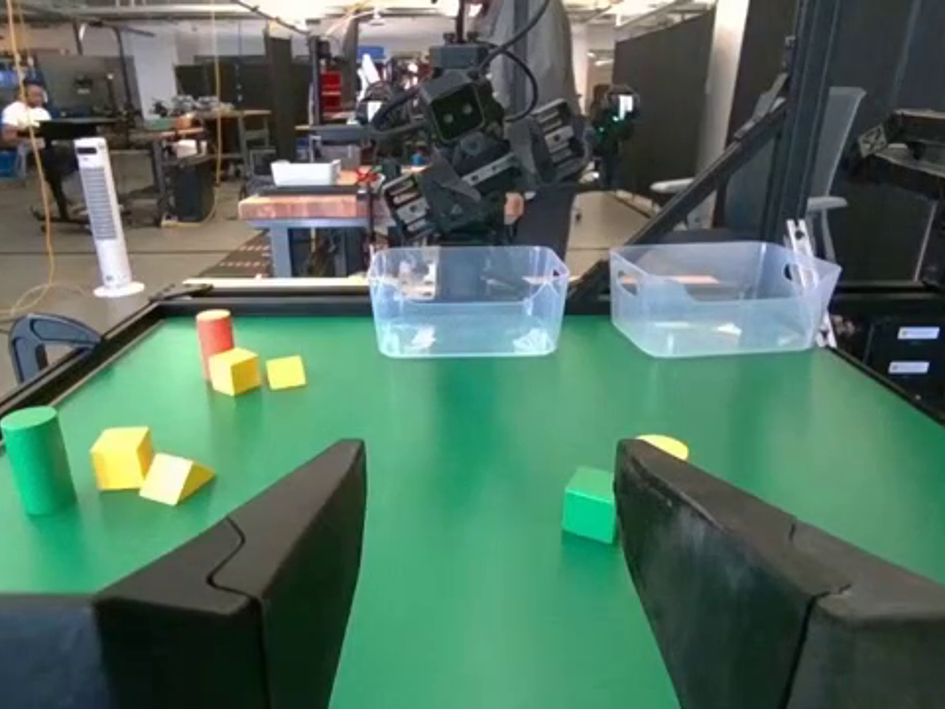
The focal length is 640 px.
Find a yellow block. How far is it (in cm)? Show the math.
Location: (123, 451)
Edges: (122, 428), (122, 489)
Size in the image = 489 − 428 = 61 px
True size ≈ 4.0 cm
Distance from the camera = focal length × true size / size in the image = 640 × 4.0 / 61 = 42.0 cm
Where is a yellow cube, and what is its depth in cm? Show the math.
Location: (231, 365)
Edges: (211, 379), (259, 363)
Size in the image = √((259 − 211)² + (379 − 363)²) = 51 px
True size ≈ 4.4 cm
Distance from the camera = focal length × true size / size in the image = 640 × 4.4 / 51 = 55.2 cm
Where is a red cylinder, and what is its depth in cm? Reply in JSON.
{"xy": [213, 322], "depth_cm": 55.9}
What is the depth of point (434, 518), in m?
0.388
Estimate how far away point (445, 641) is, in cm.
29.9
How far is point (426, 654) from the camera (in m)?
0.292
